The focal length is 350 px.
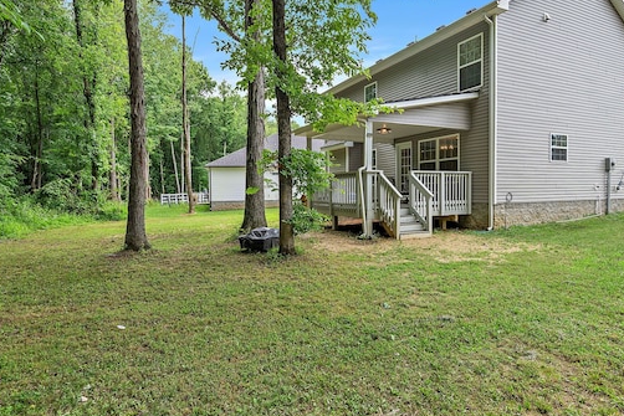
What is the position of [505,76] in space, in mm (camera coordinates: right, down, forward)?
(5238, -3574, 9433)

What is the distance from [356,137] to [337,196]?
9.07 feet

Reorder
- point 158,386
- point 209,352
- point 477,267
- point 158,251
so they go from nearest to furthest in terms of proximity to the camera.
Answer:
point 158,386 < point 209,352 < point 477,267 < point 158,251

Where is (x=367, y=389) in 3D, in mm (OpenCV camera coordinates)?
(396, 1294, 2556)

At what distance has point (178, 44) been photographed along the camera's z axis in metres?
24.7

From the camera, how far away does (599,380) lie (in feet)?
8.48

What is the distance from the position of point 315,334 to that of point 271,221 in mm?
9584

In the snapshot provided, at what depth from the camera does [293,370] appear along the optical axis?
9.26ft

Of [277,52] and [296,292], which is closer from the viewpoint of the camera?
[296,292]

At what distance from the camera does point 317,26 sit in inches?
249

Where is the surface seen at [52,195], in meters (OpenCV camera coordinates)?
(-10.95, -0.54, 15.23)

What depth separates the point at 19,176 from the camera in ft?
50.6

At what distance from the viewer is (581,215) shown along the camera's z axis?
35.5 ft

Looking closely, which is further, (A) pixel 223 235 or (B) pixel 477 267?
(A) pixel 223 235

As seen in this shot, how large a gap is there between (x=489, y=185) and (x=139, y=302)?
28.6 feet

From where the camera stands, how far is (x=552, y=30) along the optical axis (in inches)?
401

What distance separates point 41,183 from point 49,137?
276cm

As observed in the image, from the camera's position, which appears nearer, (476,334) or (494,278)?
(476,334)

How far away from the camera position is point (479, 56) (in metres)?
9.70

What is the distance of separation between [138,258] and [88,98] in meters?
13.7

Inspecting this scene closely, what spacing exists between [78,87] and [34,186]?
20.7 ft

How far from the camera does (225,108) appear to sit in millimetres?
35516

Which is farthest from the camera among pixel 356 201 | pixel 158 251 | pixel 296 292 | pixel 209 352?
pixel 356 201
